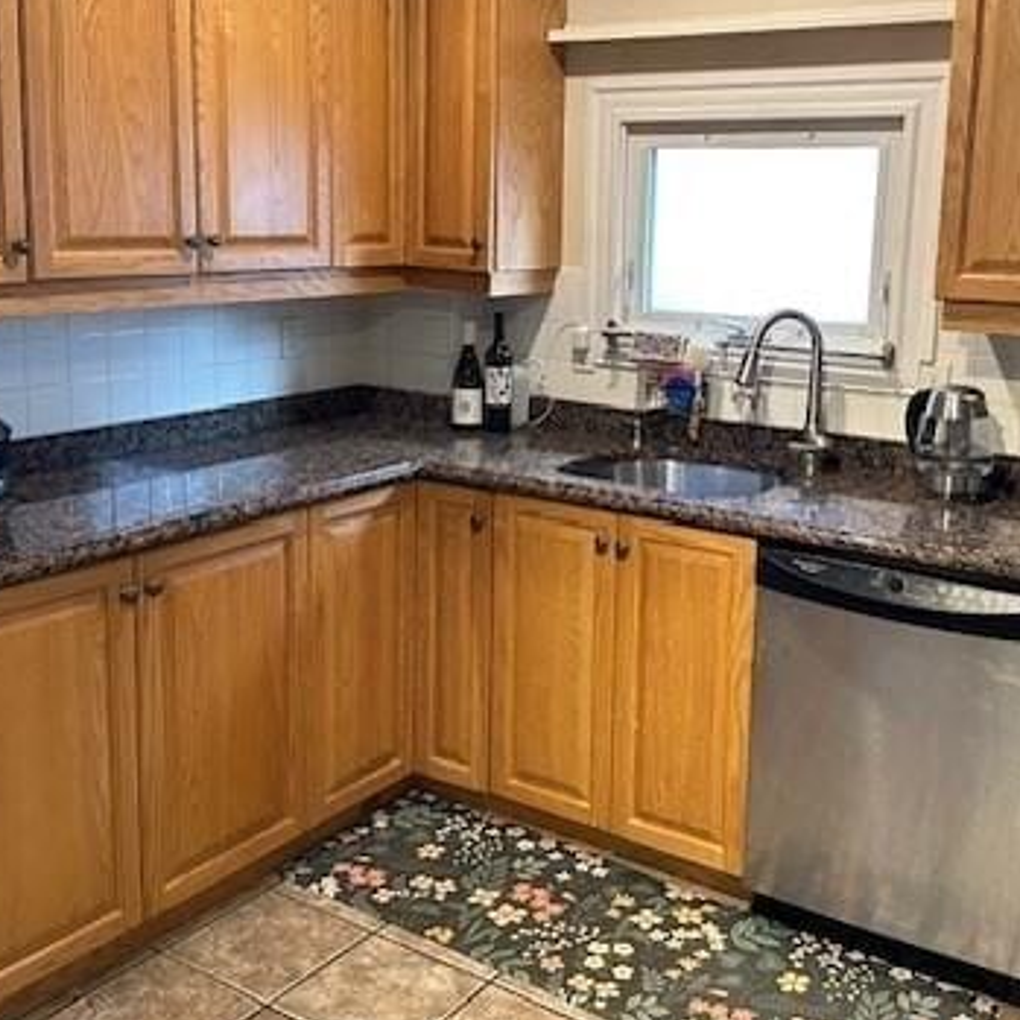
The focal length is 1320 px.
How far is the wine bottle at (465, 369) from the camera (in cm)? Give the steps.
Endpoints: (466, 322), (465, 430)
True span ≈ 29.8 cm
Apparent span = √((466 − 465)² + (430 − 322)²) = 108 px
Distance from the camera = focal length × true span / apparent span = 1320 × 29.8 / 108 = 364.2 cm
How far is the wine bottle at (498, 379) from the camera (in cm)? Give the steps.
Endpoints: (498, 310), (498, 433)
True span ≈ 33.5 cm
Apparent span = 433 − 310 = 123 px
Distance from the camera = focal length × true span / apparent span = 1320 × 33.5 / 123 = 359.5 cm
